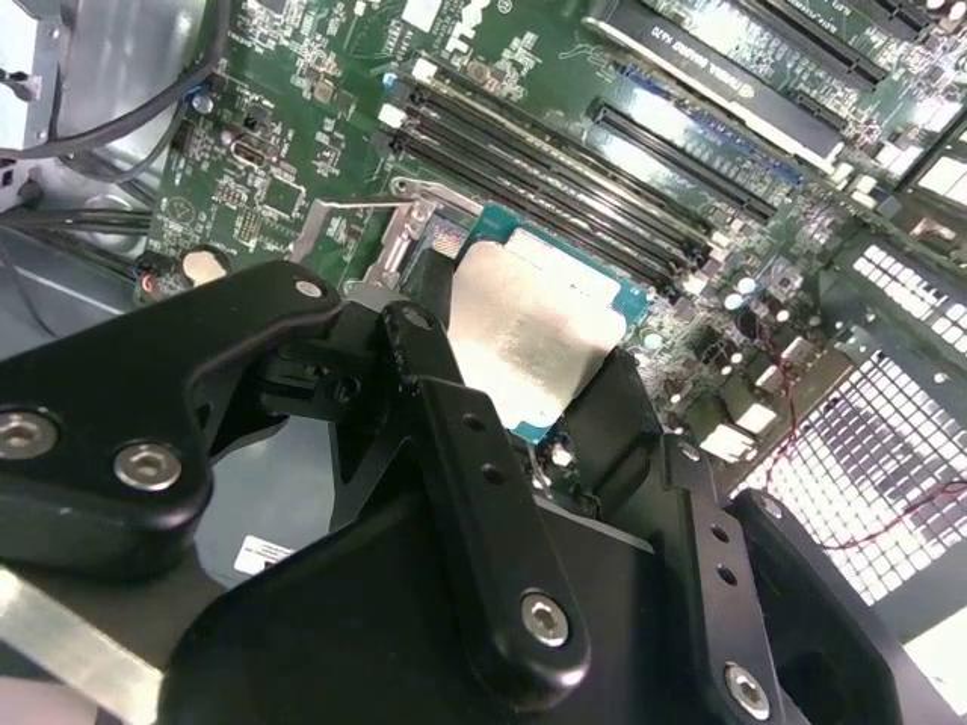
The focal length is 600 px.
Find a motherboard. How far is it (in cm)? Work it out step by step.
Pixel: (653, 169)
Opposite edges: (151, 231), (902, 231)
Size in the image = 902 − 151 = 751 px
Physical size ≈ 30.6 cm
Distance = focal length × physical size / size in the image = 600 × 30.6 / 751 = 24.4 cm
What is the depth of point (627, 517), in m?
0.113
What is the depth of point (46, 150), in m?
0.191
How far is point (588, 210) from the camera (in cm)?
26.6
